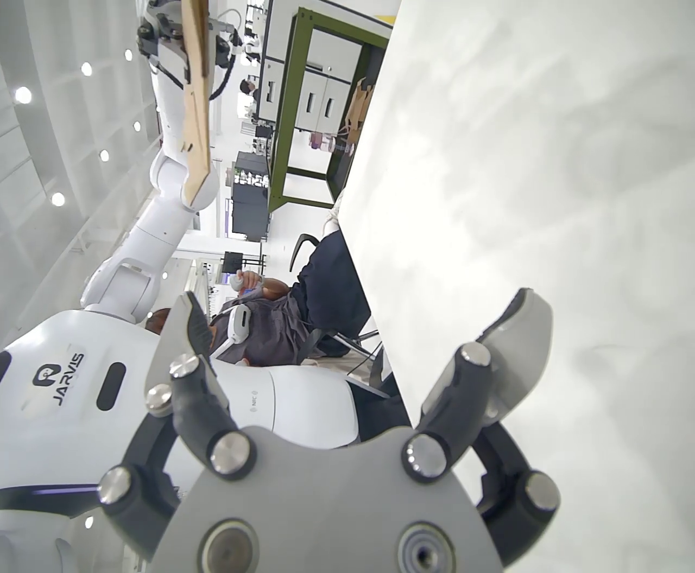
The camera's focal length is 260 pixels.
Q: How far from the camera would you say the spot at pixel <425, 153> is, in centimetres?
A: ~40.6 centimeters.
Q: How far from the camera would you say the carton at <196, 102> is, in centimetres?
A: ~20.6 centimeters.
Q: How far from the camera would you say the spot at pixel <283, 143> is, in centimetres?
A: ~96.6 centimeters.
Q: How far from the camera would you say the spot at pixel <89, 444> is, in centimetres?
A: ~30.0 centimeters.
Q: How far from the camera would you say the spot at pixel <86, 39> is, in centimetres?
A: ~398.5 centimeters.
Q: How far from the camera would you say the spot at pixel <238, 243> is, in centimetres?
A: ~584.0 centimeters.
